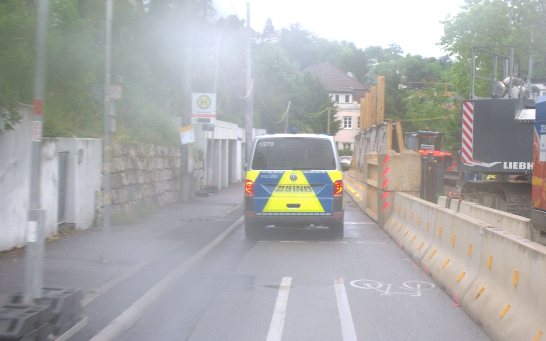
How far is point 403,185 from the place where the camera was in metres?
20.3

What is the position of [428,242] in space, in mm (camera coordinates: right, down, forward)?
(2183, 1041, 13472)

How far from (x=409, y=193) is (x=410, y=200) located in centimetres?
24

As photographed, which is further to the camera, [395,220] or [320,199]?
[395,220]

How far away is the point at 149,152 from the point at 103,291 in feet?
47.6

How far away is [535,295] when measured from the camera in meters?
7.58

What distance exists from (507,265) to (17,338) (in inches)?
180

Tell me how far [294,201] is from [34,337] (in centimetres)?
1066

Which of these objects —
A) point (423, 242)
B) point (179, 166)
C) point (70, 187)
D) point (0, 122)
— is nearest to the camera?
point (0, 122)

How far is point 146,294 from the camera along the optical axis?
992 centimetres

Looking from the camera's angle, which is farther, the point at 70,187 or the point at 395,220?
the point at 395,220

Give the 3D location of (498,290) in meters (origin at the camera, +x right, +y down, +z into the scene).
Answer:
(2.10, 1.13, 8.99)

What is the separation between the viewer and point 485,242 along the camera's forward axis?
1007cm

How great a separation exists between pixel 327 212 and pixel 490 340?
29.3 feet

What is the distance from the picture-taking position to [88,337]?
7.65m

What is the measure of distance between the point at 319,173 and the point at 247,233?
263 centimetres

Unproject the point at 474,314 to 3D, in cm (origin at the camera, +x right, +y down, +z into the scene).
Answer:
(195, 140, 934)

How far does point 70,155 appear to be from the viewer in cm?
1659

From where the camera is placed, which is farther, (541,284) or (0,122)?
(0,122)

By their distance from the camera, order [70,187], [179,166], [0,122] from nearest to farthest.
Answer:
[0,122] → [70,187] → [179,166]

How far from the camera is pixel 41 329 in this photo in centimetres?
672

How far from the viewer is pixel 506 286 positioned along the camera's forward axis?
8.73 metres

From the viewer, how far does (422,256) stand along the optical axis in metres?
13.9
